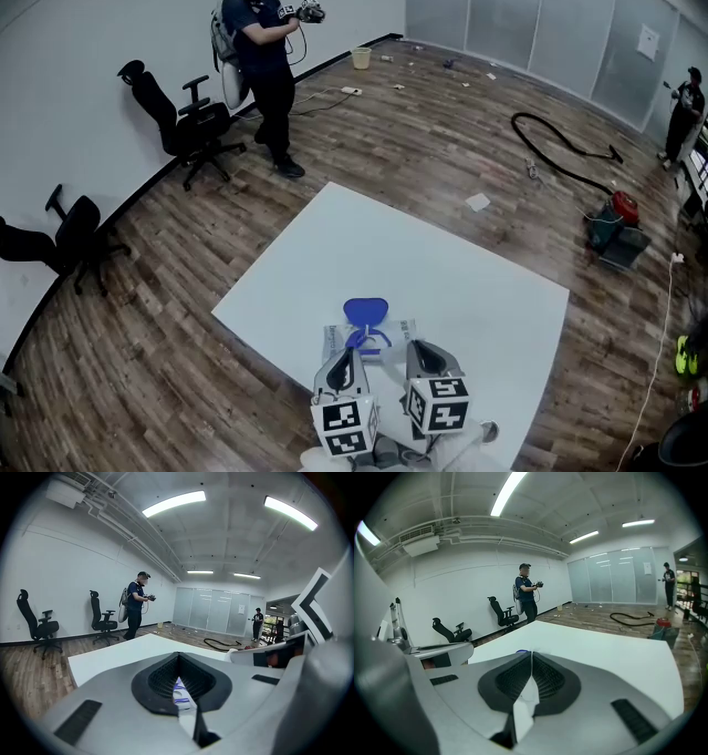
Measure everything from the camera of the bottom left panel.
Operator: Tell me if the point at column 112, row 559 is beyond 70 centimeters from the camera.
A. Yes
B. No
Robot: A
